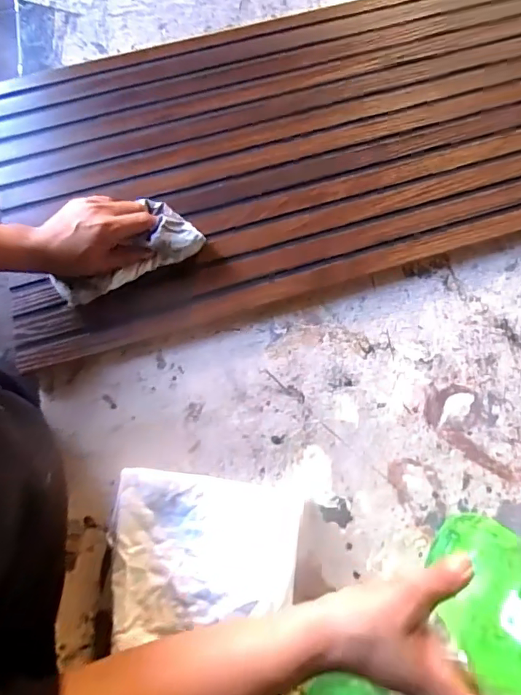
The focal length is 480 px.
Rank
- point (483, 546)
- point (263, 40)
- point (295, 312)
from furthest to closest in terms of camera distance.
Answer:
point (263, 40) → point (295, 312) → point (483, 546)

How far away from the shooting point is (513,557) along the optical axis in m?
0.396

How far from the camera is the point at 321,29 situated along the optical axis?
22.63 inches

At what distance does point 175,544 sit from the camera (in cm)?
45.9

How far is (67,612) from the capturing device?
1.560 feet

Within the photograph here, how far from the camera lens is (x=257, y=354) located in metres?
0.507

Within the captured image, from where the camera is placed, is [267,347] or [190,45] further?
[190,45]

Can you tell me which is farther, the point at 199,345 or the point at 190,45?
the point at 190,45

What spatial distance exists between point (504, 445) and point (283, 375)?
0.226 meters

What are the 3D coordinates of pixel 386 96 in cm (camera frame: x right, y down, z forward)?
(15.6, -31.1, 54.7)

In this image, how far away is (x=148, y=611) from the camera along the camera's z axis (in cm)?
44.6

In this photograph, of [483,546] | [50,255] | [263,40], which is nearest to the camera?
[483,546]

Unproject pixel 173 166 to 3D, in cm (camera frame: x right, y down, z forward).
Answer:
(-10.0, -21.0, 53.3)

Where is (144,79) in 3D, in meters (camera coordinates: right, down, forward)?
(-0.142, -0.330, 0.552)

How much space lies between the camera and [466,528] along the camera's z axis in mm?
430

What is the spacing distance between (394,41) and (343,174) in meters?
0.216

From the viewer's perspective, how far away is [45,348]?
0.500 metres

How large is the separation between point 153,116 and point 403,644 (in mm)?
548

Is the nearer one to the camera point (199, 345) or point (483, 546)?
point (483, 546)

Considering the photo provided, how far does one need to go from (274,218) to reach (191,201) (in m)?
0.096

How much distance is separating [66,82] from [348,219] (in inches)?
15.20

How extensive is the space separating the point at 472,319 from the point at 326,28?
1.370 ft

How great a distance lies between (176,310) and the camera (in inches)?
19.90
